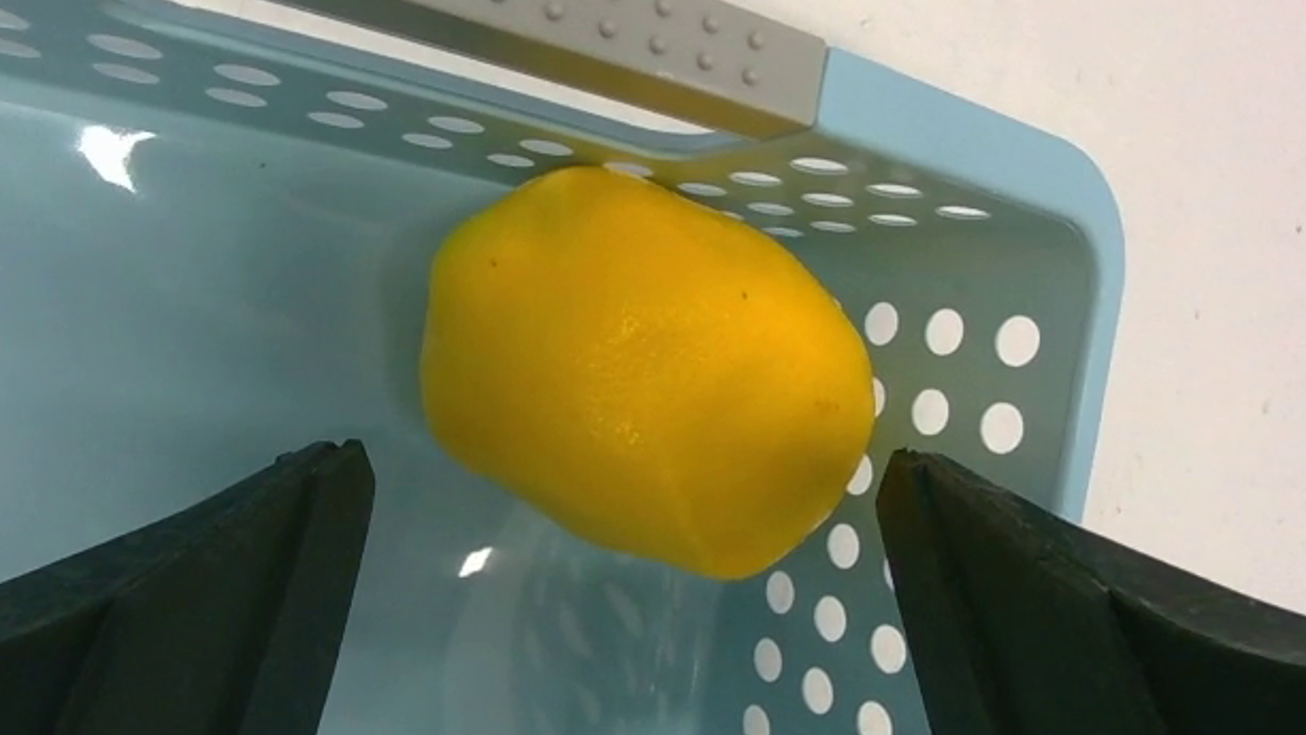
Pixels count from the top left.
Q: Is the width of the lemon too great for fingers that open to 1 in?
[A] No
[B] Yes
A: [B] Yes
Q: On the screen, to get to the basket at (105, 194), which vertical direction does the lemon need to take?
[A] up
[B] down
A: [A] up
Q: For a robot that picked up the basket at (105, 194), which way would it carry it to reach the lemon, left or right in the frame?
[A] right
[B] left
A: [A] right
